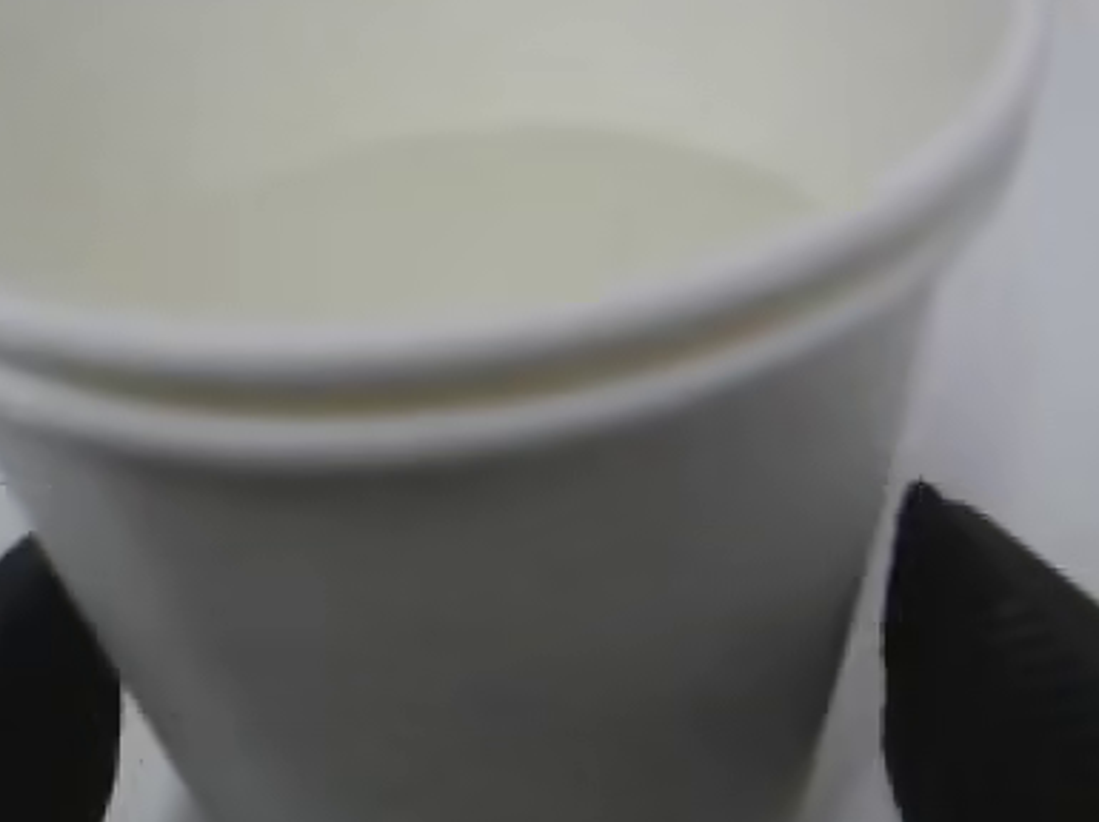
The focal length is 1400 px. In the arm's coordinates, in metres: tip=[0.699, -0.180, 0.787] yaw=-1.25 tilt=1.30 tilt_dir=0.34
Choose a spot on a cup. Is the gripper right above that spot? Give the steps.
Cup: at (289, 161)
Going straight down, the gripper lands at: (516, 764)
Error right in the image ≈ -0.017 m
Error up in the image ≈ 0.029 m
Image right, in the arm's axes = (cos(yaw), sin(yaw)) = (cos(-1.25), sin(-1.25)) = (0.315, -0.949)
Image up, in the arm's axes = (-sin(yaw), cos(yaw)) = (0.949, 0.315)
Move = error right * image right + error up * image up = -0.017 * (0.315, -0.949) + 0.029 * (0.949, 0.315) = (0.022, 0.025) m
Target = tip + move = (0.699, -0.180) + (0.022, 0.025) = (0.721, -0.155) m
Distance to move = sqrt(0.022^2 + 0.025^2) = 0.033 m
Lined up (within 0.02 m)? 0.033 >= 0.02, so no
